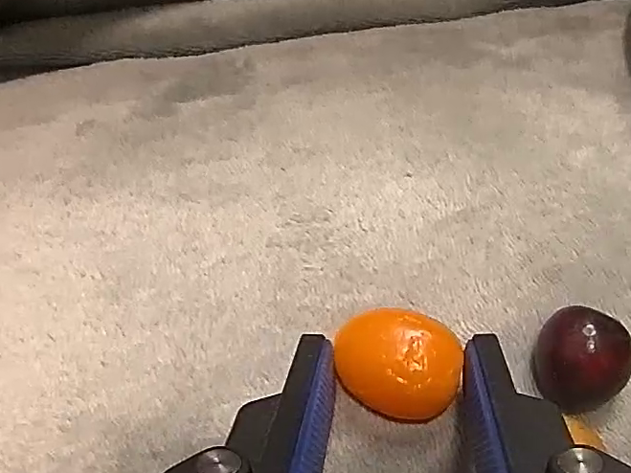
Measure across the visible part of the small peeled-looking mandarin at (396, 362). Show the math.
True size ≈ 2.3 cm
Endpoints: (375, 411), (418, 313)
Apparent size = √((418 − 375)² + (411 − 313)²) = 107 px
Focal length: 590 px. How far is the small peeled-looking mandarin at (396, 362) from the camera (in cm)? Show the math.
Distance from the camera = focal length × true size ÷ apparent size = 590 × 2.3 ÷ 107 = 12.7 cm
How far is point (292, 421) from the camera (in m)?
0.091
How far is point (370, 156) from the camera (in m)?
0.165
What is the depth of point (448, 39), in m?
0.200
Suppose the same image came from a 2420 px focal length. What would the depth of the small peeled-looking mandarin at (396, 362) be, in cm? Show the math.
Distance from the camera = focal length × true size ÷ apparent size = 2420 × 2.3 ÷ 107 = 52.0 cm
